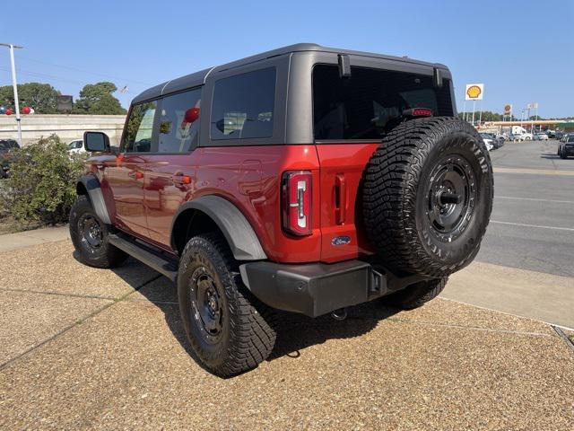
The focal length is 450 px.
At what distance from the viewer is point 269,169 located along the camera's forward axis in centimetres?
250

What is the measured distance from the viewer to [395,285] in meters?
2.76

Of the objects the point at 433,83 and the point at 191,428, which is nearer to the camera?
the point at 191,428

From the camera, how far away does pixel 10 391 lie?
2.80 meters

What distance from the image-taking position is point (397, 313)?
3.92 meters

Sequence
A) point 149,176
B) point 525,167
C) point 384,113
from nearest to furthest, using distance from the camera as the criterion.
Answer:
point 384,113 < point 149,176 < point 525,167

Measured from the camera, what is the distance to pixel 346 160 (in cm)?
259

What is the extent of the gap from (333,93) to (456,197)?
38.9 inches

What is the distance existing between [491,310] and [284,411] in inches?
92.1

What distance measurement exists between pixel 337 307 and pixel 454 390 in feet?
3.09

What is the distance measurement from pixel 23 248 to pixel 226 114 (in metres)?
5.00

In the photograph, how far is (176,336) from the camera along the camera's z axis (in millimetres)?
3537

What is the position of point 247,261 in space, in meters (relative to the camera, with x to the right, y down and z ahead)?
(-0.24, 0.28, 2.69)

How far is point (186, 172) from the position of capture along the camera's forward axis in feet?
10.7

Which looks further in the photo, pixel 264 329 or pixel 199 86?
pixel 199 86

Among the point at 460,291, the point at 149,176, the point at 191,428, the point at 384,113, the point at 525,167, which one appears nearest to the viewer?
the point at 191,428

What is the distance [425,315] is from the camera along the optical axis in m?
3.88

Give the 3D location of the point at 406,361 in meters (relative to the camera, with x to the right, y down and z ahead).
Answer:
(0.83, 1.00, 3.07)

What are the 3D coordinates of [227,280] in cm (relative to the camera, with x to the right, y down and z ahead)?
(-36, 40, 272)

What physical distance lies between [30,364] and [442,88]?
146 inches

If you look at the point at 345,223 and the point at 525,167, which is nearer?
the point at 345,223

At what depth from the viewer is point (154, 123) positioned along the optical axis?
4.03m

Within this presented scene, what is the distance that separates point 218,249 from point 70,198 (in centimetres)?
635
